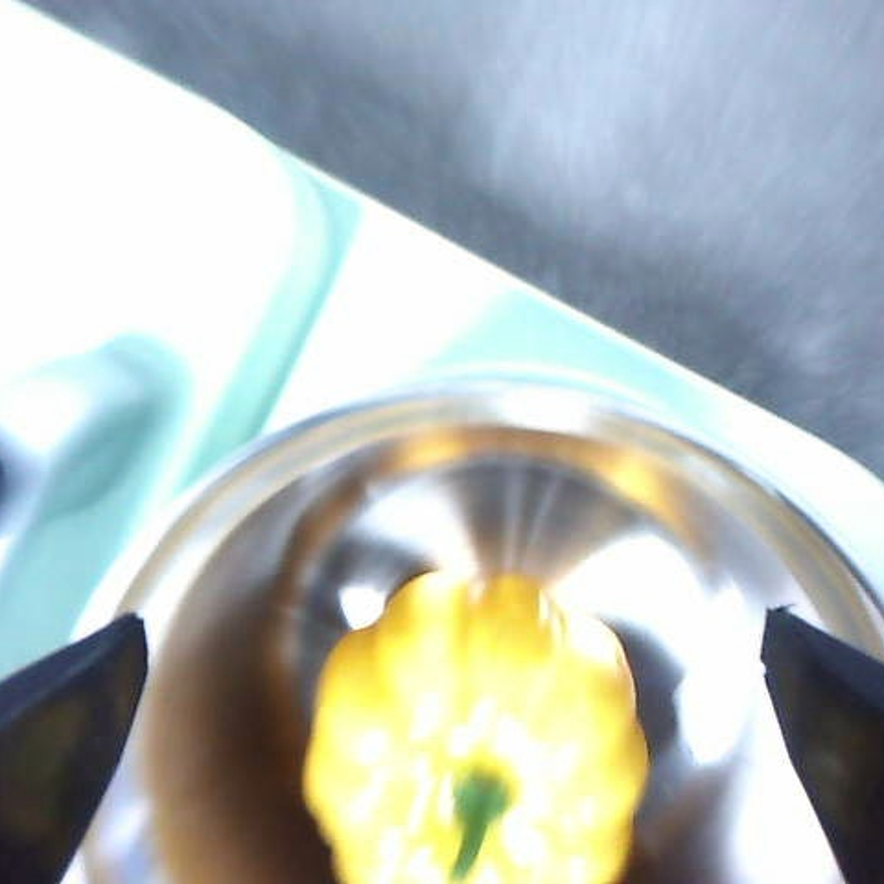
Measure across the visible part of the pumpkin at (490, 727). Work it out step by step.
Actual size ≈ 7.2 cm
Edges: (312, 727), (639, 727)
Size in pixels = 639 - 312 = 327 px
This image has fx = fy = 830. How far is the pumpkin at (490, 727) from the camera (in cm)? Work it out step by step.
Distance from the camera = focal length * actual size / size in pixels = 830 * 7.2 / 327 = 18.3 cm
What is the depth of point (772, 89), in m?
0.25
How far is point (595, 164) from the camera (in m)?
0.26
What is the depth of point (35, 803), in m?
0.10
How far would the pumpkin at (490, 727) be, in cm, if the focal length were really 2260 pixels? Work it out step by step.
Distance from the camera = focal length * actual size / size in pixels = 2260 * 7.2 / 327 = 49.8 cm
